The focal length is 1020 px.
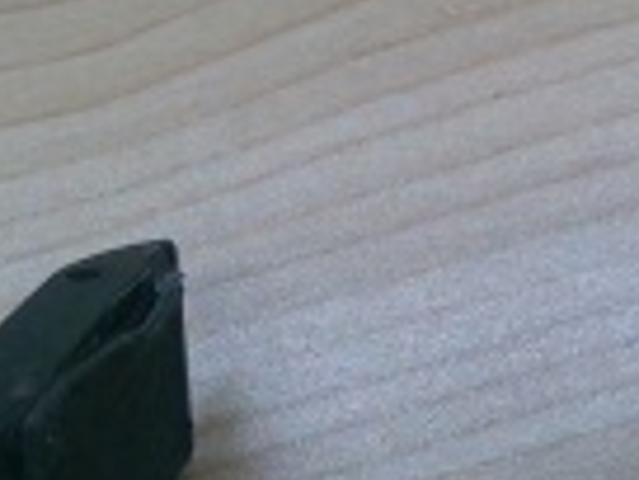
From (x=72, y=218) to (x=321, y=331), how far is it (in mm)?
34

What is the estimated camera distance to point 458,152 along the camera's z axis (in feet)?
0.422

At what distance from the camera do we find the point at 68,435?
69mm

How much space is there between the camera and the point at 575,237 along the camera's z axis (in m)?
0.122

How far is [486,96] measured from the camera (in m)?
0.132

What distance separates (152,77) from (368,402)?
52 mm

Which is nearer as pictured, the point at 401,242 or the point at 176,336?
the point at 176,336

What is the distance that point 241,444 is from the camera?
114mm

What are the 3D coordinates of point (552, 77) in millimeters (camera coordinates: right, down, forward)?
(31, -21, 133)

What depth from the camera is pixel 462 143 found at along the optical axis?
0.424ft

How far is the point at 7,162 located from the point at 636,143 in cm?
7.9

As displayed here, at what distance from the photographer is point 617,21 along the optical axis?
0.137 metres

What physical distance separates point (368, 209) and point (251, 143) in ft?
0.058

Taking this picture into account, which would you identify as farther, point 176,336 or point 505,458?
point 505,458

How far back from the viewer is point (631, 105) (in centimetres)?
13.0

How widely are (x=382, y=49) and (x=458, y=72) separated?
11mm

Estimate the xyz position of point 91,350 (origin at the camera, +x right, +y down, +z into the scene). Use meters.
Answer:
(-0.016, 0.008, 0.076)

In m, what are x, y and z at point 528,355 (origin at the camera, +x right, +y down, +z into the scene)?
(0.024, 0.013, 0.116)

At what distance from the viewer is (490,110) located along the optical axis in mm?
131

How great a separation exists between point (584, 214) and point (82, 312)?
0.222 feet
